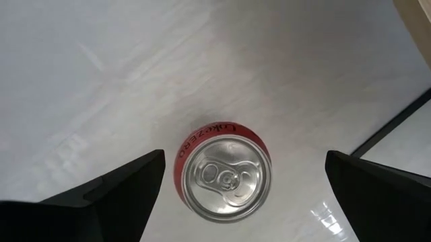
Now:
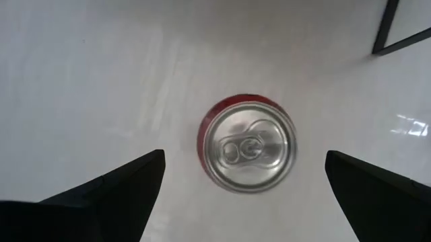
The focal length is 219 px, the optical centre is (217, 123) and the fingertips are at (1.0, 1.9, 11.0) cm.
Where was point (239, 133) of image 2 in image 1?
[226, 163]
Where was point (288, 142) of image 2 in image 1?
[260, 192]
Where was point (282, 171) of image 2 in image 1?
[241, 213]
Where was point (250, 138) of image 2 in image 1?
[233, 172]
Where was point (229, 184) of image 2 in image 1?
[192, 202]
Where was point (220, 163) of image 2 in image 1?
[195, 178]
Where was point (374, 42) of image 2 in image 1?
[355, 149]
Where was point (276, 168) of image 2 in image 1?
[236, 208]
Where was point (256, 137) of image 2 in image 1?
[238, 174]
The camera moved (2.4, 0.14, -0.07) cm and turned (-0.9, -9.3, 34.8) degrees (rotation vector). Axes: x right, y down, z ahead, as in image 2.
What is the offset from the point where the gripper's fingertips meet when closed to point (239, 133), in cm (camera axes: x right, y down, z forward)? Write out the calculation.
Same point in image 1: (226, 163)
Lens distortion: small
Without the rotation = (226, 163) rotated by (0.9, 9.3, -34.8) degrees = (281, 137)
Disparity in x = 281 - 239 = 42 px
Pixels from centre = 281 - 217 = 64 px
Depth = (focal length · move right - pixels from centre · move ahead) / disparity = (219 · 2.4 - 64 · (-0.07)) / 42 = (525.6 - (-4.48)) / 42 = 530.08 / 42 = 12.6 cm
Right of the camera = (x - centre x) · depth / focal length = (239 - 217) · 12.6 / 219 = 1.3 cm
Down from the camera = (y - centre y) · depth / focal length = (133 - 123) · 12.6 / 219 = 0.6 cm
Offset = (right, down, depth) - fingertips = (1.3, 0.6, 12.6) - (1.0, 1.9, 11.0) = (0.3, -1.3, 1.6) cm
Would closing now pinch that exact spot? no
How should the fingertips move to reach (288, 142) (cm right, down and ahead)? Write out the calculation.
Same point in image 1: (260, 192)
Lens distortion: small
Without the rotation = (260, 192) rotated by (0.9, 9.3, -34.8) degrees = (329, 143)
Disparity in x = 329 - 288 = 41 px
Pixels from centre = 329 - 217 = 112 px
Depth = (focal length · move right - pixels from centre · move ahead) / disparity = (219 · 2.4 - 112 · (-0.07)) / 41 = (525.6 - (-7.84)) / 41 = 533.44 / 41 = 13.0 cm
Right of the camera = (x - centre x) · depth / focal length = (288 - 217) · 13.0 / 219 = 4.2 cm
Down from the camera = (y - centre y) · depth / focal length = (142 - 123) · 13.0 / 219 = 1.1 cm
Offset = (right, down, depth) - fingertips = (4.2, 1.1, 13.0) - (1.0, 1.9, 11.0) = (3.2, -0.8, 2.0) cm
Would closing now pinch that exact spot? no
